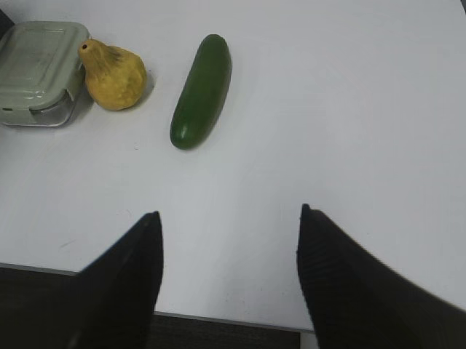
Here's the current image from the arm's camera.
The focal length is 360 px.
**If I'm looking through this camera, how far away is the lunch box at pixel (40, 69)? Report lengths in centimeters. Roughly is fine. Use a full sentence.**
The lunch box at pixel (40, 69) is at a depth of 39 centimeters.

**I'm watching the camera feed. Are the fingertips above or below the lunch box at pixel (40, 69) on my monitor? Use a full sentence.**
In the image, the fingertips are below the lunch box at pixel (40, 69).

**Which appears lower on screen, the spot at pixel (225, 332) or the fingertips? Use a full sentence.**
In the picture, the spot at pixel (225, 332) appears lower than the fingertips.

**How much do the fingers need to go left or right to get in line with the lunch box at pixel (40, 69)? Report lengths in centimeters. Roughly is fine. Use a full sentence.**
Centering the tool tip on the lunch box at pixel (40, 69) calls for a sideways translation of 20 centimeters left.

